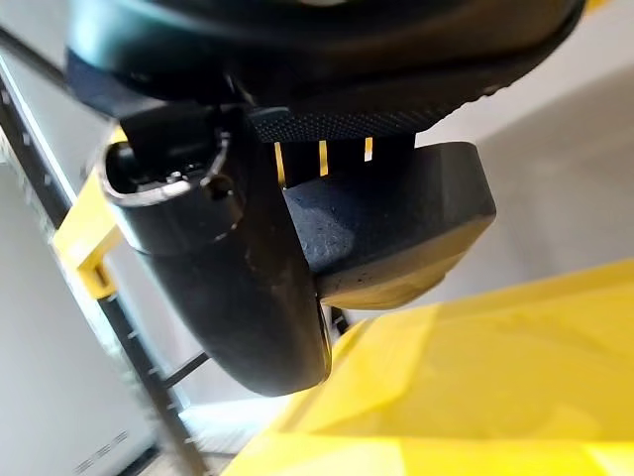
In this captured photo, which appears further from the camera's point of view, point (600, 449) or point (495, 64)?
point (600, 449)

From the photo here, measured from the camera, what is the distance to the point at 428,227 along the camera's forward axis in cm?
8.1

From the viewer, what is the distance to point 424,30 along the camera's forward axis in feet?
0.148

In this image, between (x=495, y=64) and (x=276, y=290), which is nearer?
(x=495, y=64)

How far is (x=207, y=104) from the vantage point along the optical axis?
0.049m

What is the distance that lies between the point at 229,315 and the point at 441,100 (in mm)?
63

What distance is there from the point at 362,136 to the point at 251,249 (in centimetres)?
3.5

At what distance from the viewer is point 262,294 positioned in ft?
0.230

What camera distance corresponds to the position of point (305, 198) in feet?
0.308

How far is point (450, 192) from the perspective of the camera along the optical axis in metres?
0.083

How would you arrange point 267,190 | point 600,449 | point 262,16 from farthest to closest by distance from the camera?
point 600,449 > point 267,190 > point 262,16

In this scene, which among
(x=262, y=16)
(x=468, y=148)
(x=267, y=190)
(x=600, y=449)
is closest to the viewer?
(x=262, y=16)

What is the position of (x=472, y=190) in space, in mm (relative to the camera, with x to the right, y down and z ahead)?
(44, -16, 84)

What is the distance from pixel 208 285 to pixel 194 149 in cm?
2.7

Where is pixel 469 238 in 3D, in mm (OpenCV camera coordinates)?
(44, -3, 86)

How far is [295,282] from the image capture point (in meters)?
0.075

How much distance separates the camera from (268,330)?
76mm

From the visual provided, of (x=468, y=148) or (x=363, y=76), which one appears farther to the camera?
(x=468, y=148)

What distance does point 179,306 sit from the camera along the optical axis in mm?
65

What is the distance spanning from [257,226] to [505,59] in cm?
5.1

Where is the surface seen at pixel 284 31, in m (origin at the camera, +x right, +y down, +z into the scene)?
(-0.004, -0.031, 0.043)

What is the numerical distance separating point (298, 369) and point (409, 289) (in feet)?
0.138
